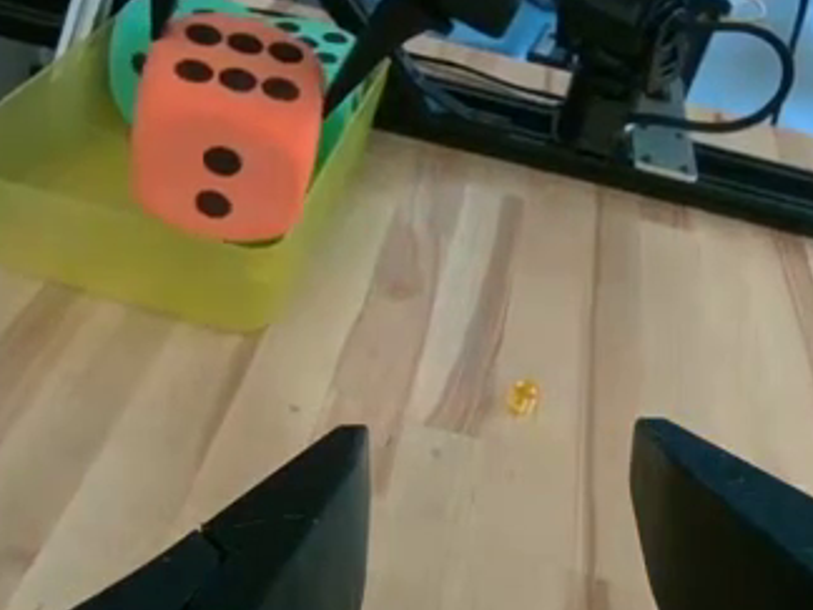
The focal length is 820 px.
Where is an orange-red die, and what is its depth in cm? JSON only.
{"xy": [229, 94], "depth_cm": 35.1}
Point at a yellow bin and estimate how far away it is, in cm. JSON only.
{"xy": [33, 161], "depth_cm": 49.2}
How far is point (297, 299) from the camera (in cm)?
47.8
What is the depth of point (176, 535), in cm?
35.4
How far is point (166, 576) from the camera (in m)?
0.066
